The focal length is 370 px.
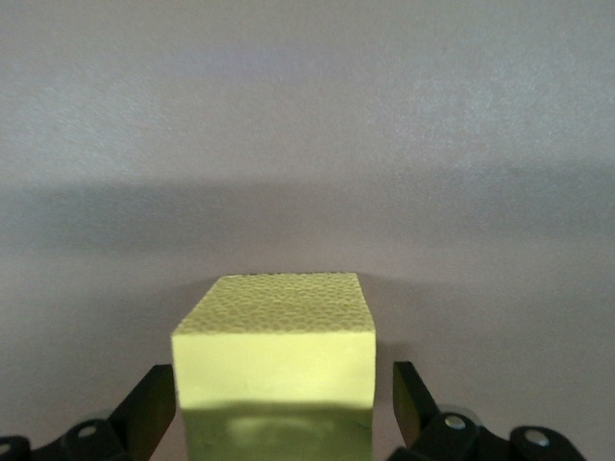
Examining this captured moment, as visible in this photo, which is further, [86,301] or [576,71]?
[86,301]

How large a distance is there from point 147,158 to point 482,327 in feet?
0.537

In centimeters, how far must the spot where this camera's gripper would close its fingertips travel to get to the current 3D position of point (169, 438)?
7.4

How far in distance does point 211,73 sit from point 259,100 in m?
0.022

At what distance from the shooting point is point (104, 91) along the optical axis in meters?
0.151

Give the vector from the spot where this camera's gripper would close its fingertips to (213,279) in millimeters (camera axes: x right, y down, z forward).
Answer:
(-32, -38, 1)

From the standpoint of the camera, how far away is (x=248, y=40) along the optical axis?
0.146m

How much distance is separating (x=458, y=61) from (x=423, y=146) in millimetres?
35

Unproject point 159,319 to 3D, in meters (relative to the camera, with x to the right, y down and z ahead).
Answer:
(-0.069, 0.040, 0.169)

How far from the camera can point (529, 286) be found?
163 mm

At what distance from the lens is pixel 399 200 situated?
157mm

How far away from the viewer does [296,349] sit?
0.102 m

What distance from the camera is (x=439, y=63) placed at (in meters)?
0.147

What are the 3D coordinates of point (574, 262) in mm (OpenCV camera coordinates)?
(115, 13, 160)

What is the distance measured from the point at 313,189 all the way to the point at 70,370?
0.143m

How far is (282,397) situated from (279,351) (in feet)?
0.046

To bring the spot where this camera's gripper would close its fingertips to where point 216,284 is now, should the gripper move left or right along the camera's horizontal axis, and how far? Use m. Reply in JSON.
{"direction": "left", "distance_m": 0.027}

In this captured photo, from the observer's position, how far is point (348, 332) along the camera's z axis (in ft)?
0.333

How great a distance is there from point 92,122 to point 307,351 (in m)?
0.130

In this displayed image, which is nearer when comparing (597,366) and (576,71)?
(576,71)

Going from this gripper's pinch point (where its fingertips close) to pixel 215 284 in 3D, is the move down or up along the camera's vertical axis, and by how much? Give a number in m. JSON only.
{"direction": "up", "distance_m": 0.038}

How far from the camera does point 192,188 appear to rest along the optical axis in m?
0.158

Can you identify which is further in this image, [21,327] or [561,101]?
[21,327]

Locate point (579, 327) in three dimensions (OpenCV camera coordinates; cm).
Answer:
(12.1, 4.3, 16.6)

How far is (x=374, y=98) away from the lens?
0.491ft
